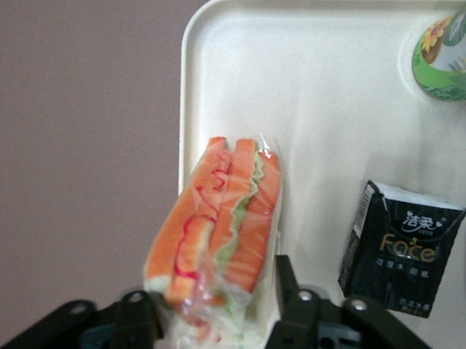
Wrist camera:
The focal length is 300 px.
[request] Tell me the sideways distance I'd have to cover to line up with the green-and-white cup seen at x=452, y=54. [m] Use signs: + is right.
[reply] 0.109
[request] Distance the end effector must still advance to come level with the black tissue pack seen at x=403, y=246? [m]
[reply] 0.015
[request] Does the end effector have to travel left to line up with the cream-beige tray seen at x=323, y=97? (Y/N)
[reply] N
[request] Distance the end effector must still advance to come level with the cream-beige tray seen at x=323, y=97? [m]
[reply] 0.050
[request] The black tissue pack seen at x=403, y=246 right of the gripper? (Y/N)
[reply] Y
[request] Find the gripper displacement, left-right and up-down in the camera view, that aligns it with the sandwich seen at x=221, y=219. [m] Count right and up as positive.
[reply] [-0.002, 0.031]
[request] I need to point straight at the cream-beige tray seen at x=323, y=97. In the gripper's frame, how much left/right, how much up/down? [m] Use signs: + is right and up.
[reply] [0.058, 0.092]
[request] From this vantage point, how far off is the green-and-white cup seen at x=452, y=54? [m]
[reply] 0.143
